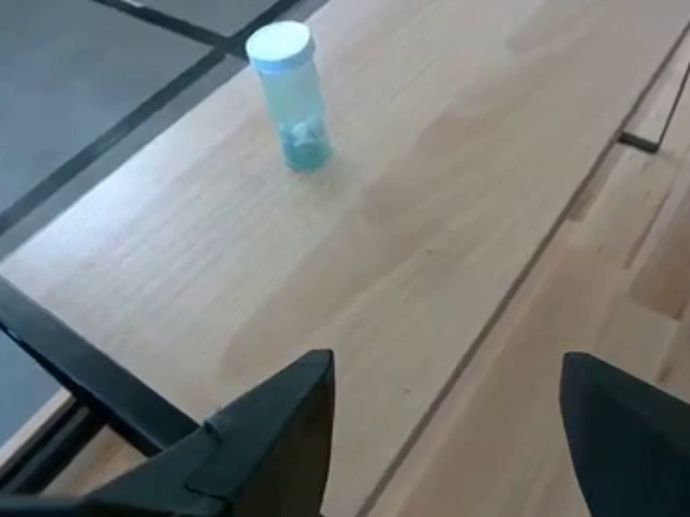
Input: What would you say the width of the white cap located at (281,39) is, in cm? Roughly is fine. Tell me briefly.
Output: Around 3 cm, I'd say.
Input: What's the distance from my viewpoint to the white cap located at (281,39), in cm? Roughly is fine. Tell me briefly.
Output: Roughly 24 cm.
